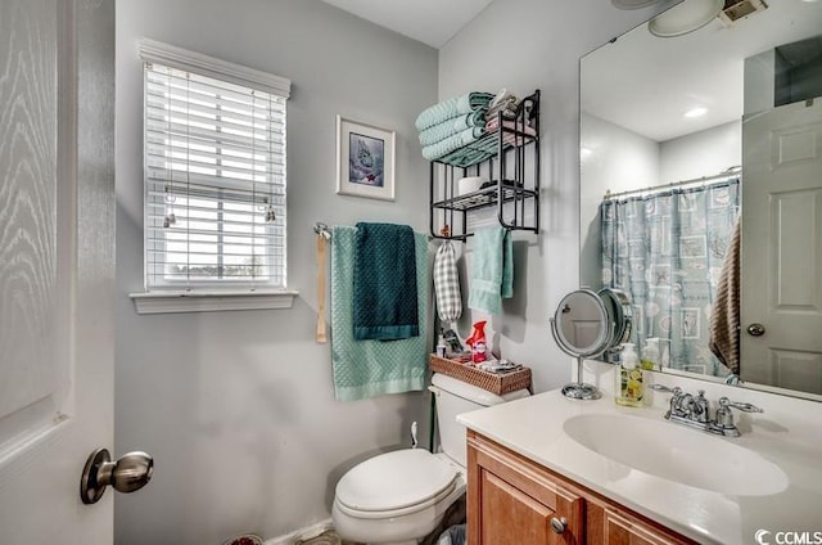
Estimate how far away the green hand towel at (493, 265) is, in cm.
149.9
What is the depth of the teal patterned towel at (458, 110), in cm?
156.3
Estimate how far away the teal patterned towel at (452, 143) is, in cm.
159.6
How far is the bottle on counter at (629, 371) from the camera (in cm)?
111.3
